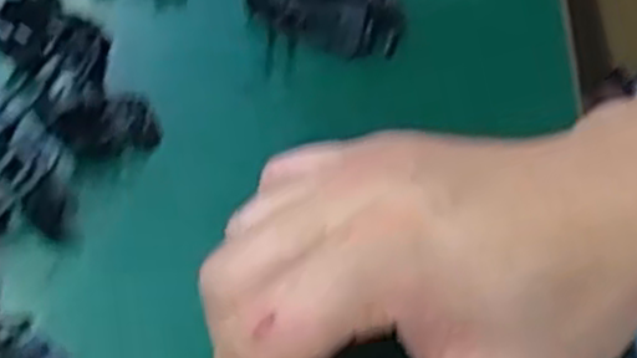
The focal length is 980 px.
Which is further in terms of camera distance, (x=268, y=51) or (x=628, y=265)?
(x=268, y=51)

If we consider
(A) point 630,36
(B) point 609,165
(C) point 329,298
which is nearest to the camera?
(C) point 329,298

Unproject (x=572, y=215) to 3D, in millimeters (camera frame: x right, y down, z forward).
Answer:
(69, 10, 274)

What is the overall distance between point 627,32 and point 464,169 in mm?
843

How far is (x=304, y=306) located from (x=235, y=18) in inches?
7.35

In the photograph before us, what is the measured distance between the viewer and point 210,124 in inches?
14.84

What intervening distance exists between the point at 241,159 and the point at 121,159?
0.049 m

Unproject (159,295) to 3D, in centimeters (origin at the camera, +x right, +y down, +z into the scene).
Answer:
(-5.5, 4.0, 33.5)

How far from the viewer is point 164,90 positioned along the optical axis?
14.91 inches

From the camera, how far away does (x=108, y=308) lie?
0.326 meters

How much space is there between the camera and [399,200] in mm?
269

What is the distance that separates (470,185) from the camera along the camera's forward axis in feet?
0.899

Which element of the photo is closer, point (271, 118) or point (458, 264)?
point (458, 264)

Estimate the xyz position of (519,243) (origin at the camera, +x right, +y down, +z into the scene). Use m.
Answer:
(0.053, 0.017, 0.266)

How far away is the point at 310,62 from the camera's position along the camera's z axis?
0.400 m

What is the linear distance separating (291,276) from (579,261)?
7.7 centimetres

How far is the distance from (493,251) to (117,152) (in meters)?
0.156

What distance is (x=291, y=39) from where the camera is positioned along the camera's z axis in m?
0.402

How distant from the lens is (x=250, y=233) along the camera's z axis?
29.4cm

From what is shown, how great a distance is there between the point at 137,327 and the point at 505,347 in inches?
4.97

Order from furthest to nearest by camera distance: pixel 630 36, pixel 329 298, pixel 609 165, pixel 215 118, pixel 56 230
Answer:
1. pixel 630 36
2. pixel 215 118
3. pixel 56 230
4. pixel 609 165
5. pixel 329 298

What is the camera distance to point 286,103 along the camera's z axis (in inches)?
15.52

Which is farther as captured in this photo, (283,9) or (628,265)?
(283,9)
